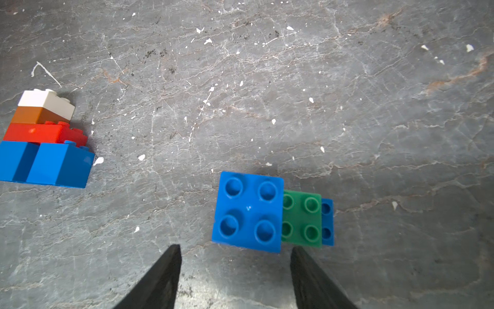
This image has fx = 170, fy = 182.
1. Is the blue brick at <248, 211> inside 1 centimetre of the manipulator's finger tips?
no
